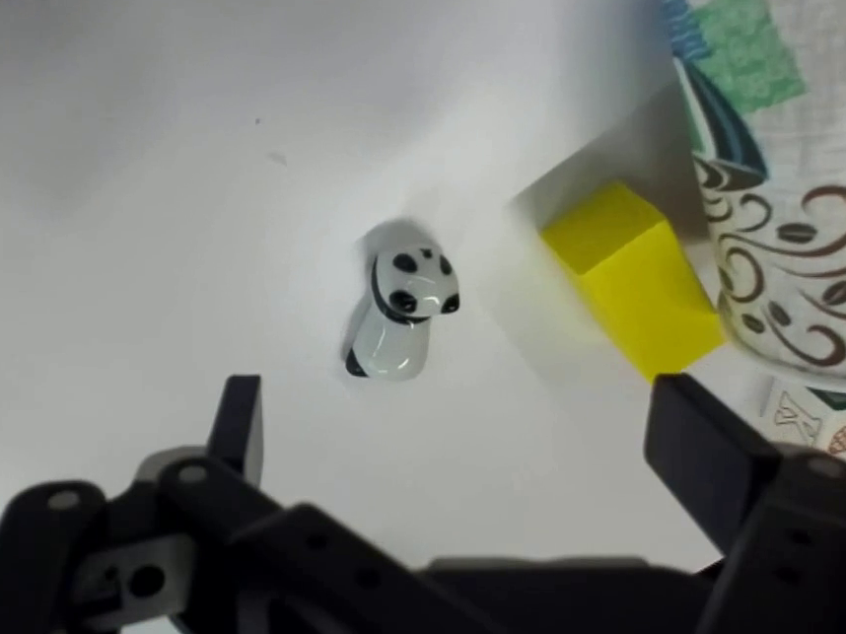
If the arm must stay on the far side of the small white-and-black panda figurine located at (412, 272) from the yellow block located at (614, 243), which side of the small white-and-black panda figurine located at (412, 272) should it be on, right or left? left
If the box drawn around the small white-and-black panda figurine located at (412, 272) is expanded until it covers the yellow block located at (614, 243) too, which vertical edge of the box stays where it was, the left or right one? left
